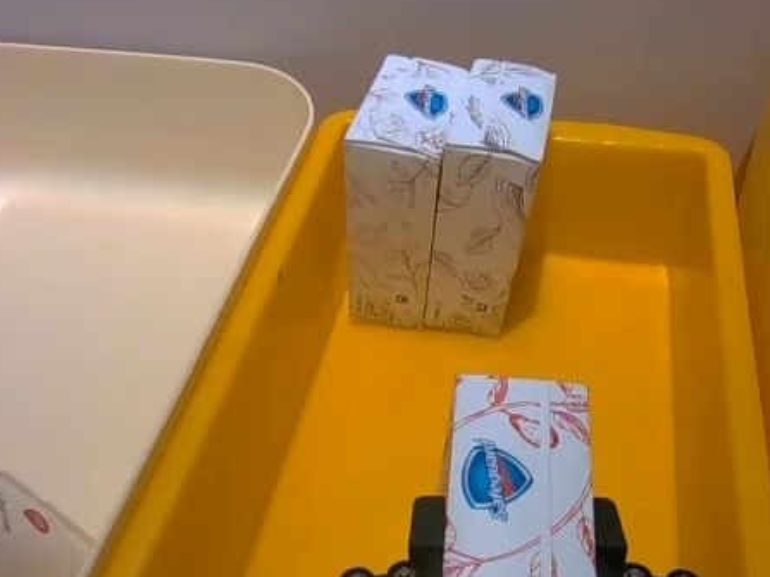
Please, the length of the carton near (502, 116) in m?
Best guess, 0.112 m.

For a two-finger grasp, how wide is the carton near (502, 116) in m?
Around 0.034 m across.

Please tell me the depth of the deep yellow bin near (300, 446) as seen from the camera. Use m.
That's 0.281 m.

